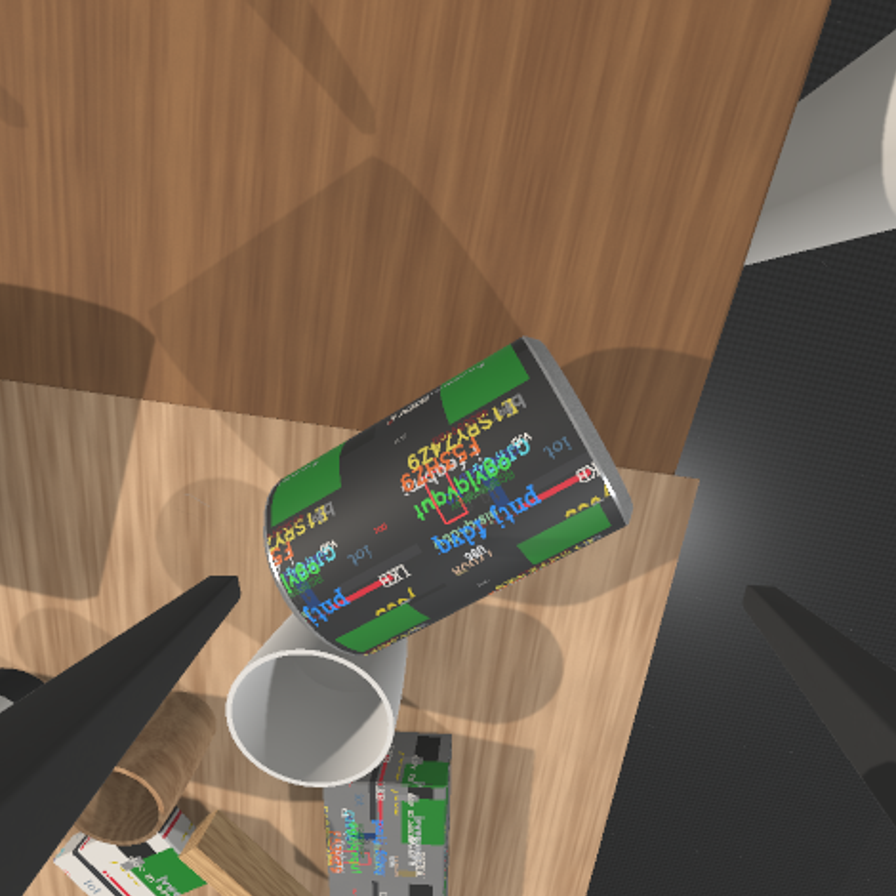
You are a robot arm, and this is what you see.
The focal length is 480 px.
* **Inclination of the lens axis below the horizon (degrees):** 74
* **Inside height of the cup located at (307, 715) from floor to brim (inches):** 2
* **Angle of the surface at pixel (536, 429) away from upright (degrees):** 67
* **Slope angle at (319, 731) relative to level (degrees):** 86
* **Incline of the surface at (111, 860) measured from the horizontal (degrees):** 0
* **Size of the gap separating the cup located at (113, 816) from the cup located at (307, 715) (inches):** 2
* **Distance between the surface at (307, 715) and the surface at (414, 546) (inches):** 6
